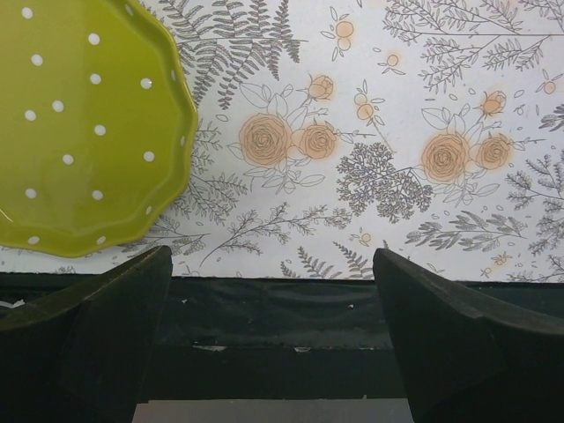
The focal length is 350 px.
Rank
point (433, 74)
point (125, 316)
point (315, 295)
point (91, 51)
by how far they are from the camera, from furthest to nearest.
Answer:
1. point (315, 295)
2. point (433, 74)
3. point (91, 51)
4. point (125, 316)

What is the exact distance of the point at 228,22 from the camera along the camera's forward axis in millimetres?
243

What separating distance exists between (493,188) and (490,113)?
6.2 centimetres

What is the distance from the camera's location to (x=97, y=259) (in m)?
0.277

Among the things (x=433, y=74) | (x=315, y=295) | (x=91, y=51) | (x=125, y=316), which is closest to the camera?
(x=125, y=316)

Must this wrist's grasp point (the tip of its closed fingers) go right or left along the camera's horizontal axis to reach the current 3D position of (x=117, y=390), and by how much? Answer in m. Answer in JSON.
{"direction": "left", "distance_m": 0.045}

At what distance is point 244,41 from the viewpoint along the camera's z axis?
0.247 meters

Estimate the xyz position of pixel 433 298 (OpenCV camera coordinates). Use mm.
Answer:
(44, 23, 96)

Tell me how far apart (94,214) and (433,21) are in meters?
0.291

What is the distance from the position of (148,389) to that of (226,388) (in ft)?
0.232

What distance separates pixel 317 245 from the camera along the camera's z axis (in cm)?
28.9

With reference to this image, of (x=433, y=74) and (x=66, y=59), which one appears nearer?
(x=66, y=59)

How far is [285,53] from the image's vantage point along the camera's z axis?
9.89 inches

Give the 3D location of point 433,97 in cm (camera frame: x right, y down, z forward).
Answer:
(12.3, -9.1, 26.7)

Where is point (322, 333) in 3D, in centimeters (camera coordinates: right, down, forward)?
(4.2, 10.7, 31.0)

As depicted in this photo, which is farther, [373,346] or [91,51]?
[373,346]

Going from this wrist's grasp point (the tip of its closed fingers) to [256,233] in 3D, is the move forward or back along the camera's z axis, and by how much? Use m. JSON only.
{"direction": "forward", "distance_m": 0.133}

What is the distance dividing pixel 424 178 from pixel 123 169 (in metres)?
0.235

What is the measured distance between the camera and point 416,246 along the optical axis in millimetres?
296

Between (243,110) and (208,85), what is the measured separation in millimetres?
31

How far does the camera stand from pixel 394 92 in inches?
10.39

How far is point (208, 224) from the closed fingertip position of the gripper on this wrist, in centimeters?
13.9

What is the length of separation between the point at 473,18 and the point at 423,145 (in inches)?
3.86

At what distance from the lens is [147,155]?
252mm

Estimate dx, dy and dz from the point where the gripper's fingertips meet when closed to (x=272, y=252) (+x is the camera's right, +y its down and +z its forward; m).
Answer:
(-0.001, 0.013, 0.138)

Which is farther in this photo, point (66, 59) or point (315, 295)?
point (315, 295)

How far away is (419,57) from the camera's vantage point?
0.851 ft
